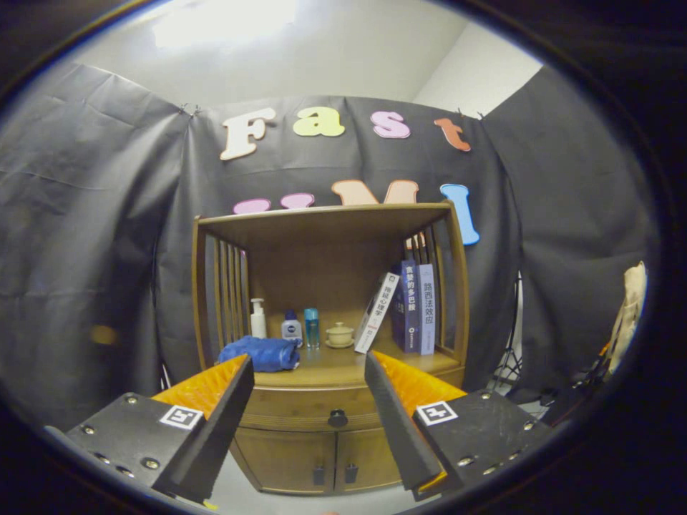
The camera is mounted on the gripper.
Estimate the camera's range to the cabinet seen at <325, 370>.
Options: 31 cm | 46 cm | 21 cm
46 cm
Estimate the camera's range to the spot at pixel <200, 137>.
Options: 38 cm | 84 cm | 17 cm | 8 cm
84 cm
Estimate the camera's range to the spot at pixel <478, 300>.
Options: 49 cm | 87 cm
87 cm
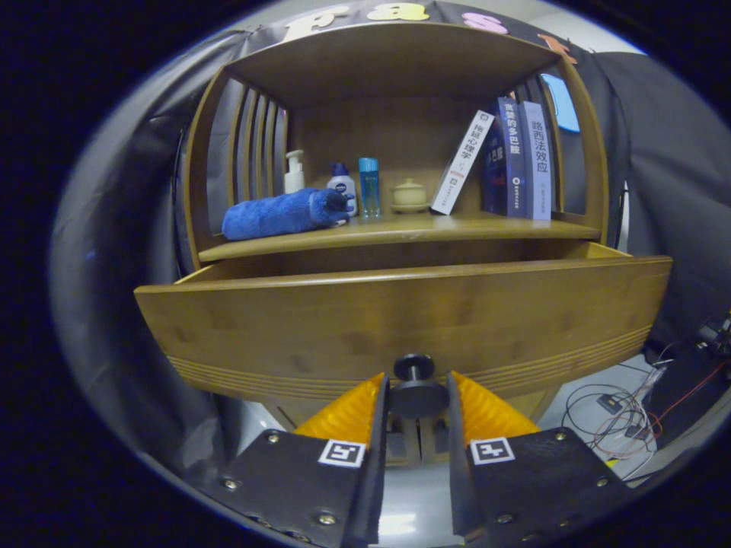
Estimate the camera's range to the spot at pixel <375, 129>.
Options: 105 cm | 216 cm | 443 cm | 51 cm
51 cm
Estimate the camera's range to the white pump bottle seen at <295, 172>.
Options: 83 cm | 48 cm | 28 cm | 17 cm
48 cm
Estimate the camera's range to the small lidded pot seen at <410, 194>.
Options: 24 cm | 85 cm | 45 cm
45 cm
